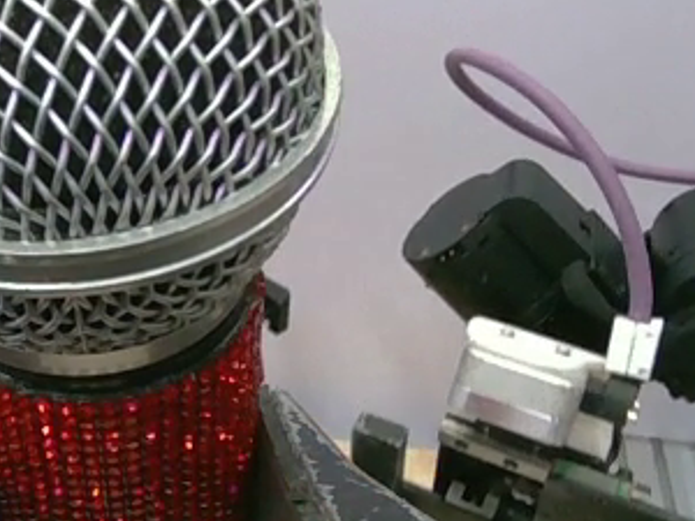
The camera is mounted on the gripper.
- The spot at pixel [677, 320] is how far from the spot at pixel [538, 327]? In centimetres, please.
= 5.5
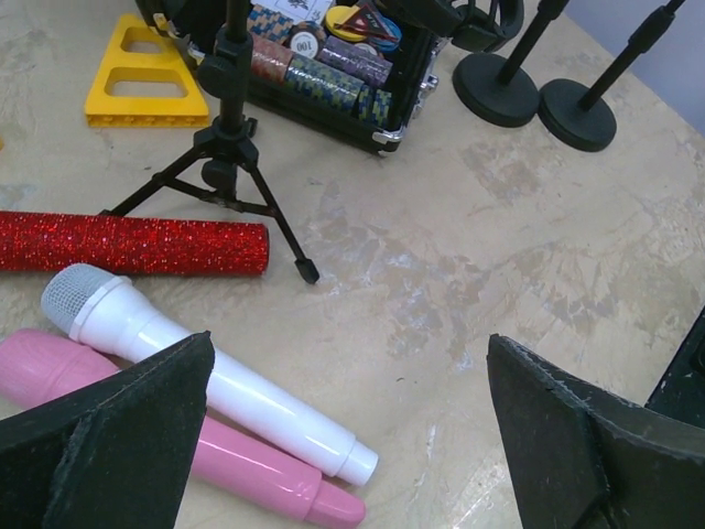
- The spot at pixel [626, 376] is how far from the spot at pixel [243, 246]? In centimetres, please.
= 35.8
